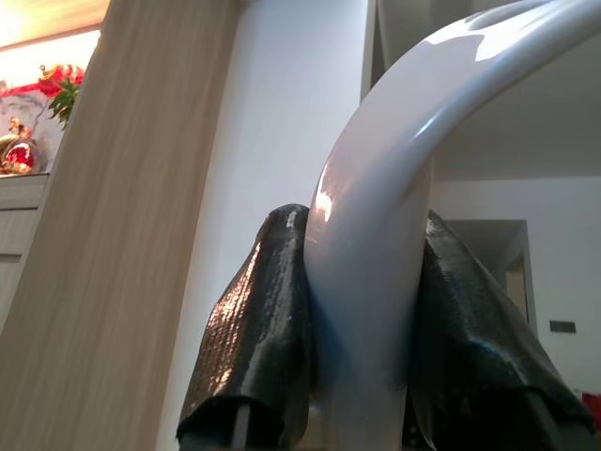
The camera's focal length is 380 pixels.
Input: Find the depth of the spot at (343, 383).
A. 0.048 metres
B. 0.034 metres
C. 0.095 metres
D. 0.067 metres
Output: D. 0.067 metres
Input: Which lies at the greater depth: the spot at (142, 69) or the spot at (350, 338)?
A. the spot at (350, 338)
B. the spot at (142, 69)
Output: B. the spot at (142, 69)
Input: I want to know how far the spot at (439, 300) is from the camera.
A. 0.062 metres
B. 0.125 metres
Output: A. 0.062 metres
Input: From this vantage point, how far off is the spot at (340, 147)?
A. 0.044 metres
B. 0.099 metres
C. 0.066 metres
Output: C. 0.066 metres
Input: Quick one: depth of the spot at (178, 246)?
A. 0.569 metres
B. 0.980 metres
Output: B. 0.980 metres
